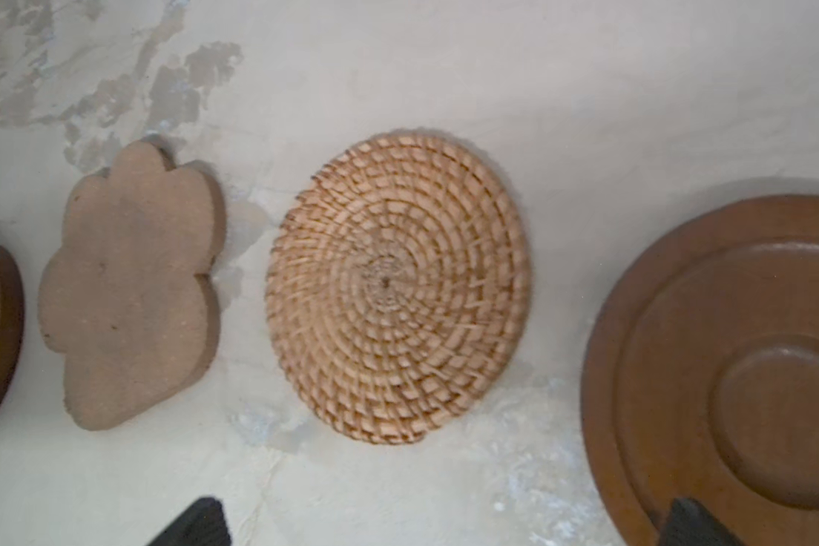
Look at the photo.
Would the round woven rattan coaster @ (400, 271) make it through a 4 cm-wide passage? -> No.
The paw-shaped coaster @ (128, 311) is how far from the camera? (Unit: cm) -> 22.9 cm.
Work out how far the round woven rattan coaster @ (400, 271) is from the paw-shaped coaster @ (128, 311). (Unit: cm) -> 13.7 cm.
